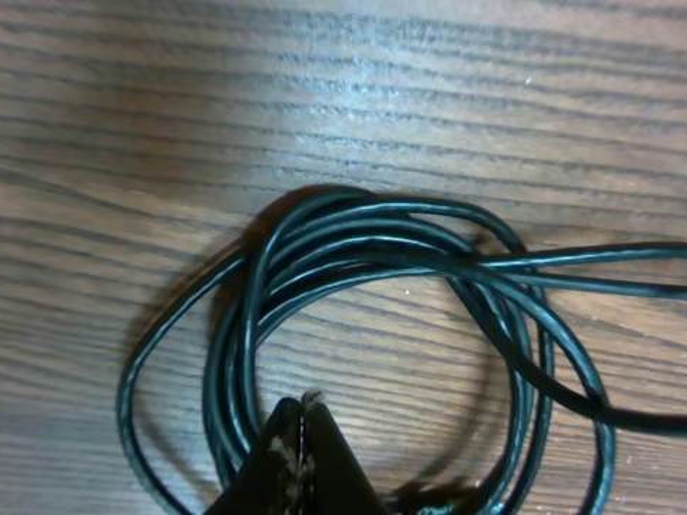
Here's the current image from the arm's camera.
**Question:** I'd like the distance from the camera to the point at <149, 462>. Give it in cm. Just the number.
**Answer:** 14.7

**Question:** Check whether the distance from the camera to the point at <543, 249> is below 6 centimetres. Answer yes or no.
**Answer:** no

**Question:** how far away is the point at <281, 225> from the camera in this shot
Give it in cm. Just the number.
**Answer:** 12.4

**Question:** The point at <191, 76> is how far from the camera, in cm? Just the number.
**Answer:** 11.7

